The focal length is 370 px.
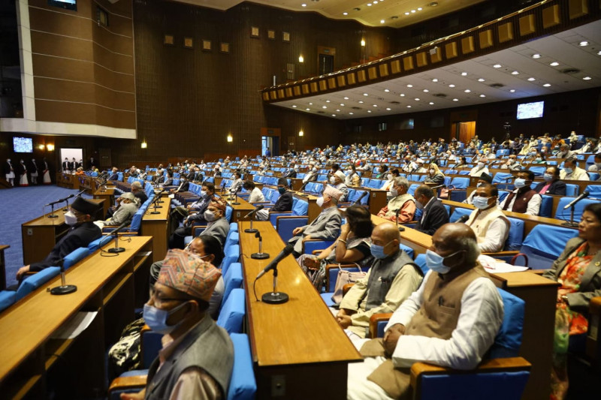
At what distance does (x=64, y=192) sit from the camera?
48.0ft

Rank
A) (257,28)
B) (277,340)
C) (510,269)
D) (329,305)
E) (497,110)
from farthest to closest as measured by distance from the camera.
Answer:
(257,28)
(497,110)
(329,305)
(510,269)
(277,340)

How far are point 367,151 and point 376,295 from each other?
58.6 ft

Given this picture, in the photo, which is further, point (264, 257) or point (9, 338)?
point (264, 257)

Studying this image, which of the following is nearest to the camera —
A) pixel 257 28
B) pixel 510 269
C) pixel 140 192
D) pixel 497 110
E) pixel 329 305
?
pixel 510 269

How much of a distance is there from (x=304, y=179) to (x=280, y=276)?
7.22m

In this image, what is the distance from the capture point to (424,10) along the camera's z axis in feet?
75.5

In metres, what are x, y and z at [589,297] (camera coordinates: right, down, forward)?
(1.72, 0.58, 2.21)

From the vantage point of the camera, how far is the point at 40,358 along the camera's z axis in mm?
1888

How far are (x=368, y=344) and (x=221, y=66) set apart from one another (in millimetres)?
22685

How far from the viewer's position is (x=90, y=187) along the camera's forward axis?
44.1 ft

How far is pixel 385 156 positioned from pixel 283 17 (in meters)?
12.6

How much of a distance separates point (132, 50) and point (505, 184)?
19.4 metres

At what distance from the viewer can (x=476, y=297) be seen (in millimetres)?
1600

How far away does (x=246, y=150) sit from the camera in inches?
934

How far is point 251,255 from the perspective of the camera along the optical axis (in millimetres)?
3002

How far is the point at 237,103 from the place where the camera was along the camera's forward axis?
75.5 ft

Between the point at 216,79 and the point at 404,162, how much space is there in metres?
13.7

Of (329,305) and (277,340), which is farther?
(329,305)

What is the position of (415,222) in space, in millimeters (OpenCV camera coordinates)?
(1492, 292, 4816)

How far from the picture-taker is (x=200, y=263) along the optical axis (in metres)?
1.41

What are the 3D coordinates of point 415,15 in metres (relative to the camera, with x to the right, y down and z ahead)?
(7.43, -11.98, 24.12)

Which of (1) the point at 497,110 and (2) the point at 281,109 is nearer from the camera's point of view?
(1) the point at 497,110
